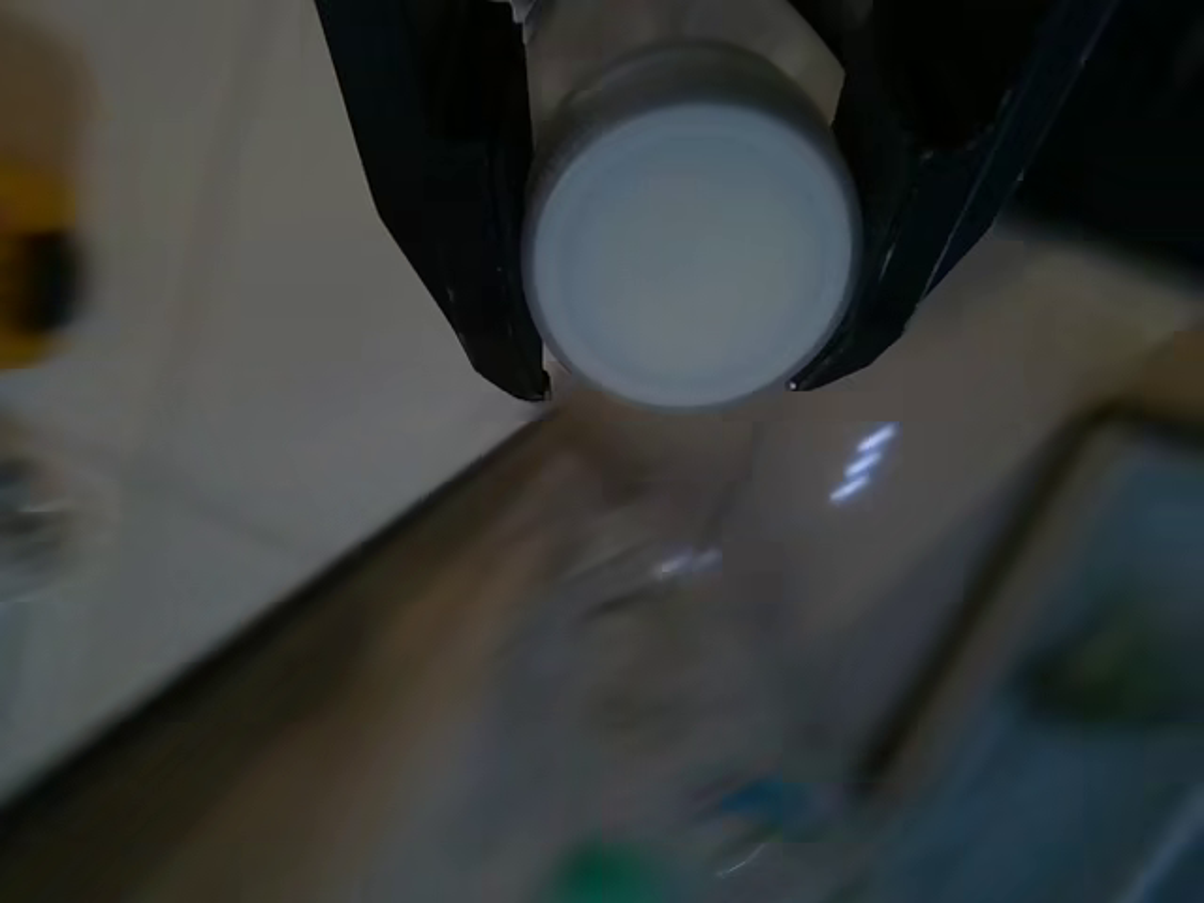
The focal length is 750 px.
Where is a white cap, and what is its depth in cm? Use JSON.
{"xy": [691, 254], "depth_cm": 7.6}
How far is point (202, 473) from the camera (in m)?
0.85
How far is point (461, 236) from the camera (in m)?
0.07
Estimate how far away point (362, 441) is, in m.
0.81
